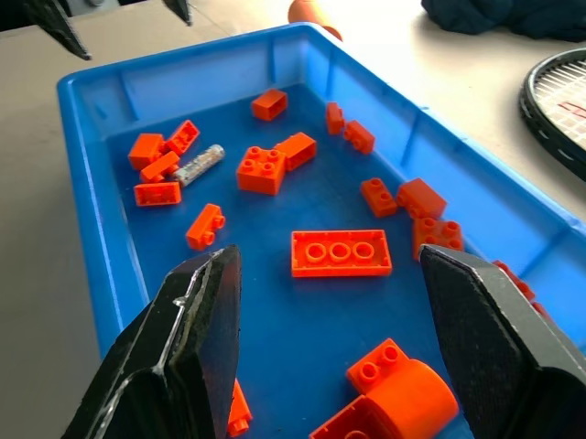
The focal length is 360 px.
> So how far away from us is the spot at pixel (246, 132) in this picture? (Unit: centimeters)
32.4 cm
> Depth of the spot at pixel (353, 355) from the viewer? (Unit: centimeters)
19.4 cm
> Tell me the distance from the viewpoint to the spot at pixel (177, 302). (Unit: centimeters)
6.7 cm
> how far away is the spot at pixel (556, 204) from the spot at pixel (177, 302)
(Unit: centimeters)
20.3 cm
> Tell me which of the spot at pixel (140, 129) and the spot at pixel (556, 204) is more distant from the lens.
the spot at pixel (140, 129)
